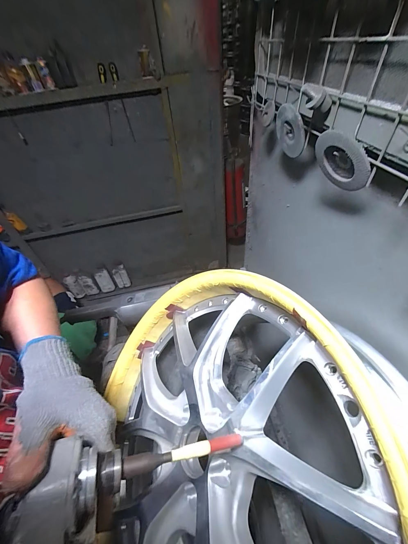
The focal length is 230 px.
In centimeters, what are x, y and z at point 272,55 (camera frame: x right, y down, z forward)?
(15.7, -49.9, 53.1)

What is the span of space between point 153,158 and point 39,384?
117.6cm

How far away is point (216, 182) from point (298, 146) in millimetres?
989

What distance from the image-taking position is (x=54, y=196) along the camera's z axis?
1180mm

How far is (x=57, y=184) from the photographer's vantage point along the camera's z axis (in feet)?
3.73

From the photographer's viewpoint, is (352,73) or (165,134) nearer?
(352,73)

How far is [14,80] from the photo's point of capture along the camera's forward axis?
2.792 feet

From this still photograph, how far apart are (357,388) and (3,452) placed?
34.5 centimetres

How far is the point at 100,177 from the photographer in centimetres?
121.3

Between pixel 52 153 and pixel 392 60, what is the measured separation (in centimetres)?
124.8

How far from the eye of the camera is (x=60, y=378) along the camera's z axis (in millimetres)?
254

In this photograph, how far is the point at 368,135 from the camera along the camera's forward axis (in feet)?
1.01

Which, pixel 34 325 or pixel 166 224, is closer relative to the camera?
pixel 34 325

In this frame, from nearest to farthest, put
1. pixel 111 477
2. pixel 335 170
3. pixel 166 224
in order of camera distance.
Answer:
pixel 111 477, pixel 335 170, pixel 166 224

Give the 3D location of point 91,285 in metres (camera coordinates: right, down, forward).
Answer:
(-0.748, 0.088, 1.529)

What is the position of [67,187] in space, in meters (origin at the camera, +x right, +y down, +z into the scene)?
(-0.688, -0.428, 1.162)

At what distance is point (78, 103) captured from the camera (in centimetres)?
97.9

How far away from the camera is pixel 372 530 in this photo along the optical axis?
0.17m

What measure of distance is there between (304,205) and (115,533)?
73.6 cm

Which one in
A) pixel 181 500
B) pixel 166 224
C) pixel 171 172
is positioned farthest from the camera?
pixel 166 224

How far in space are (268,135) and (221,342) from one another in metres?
0.60

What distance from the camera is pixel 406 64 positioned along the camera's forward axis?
0.26 metres
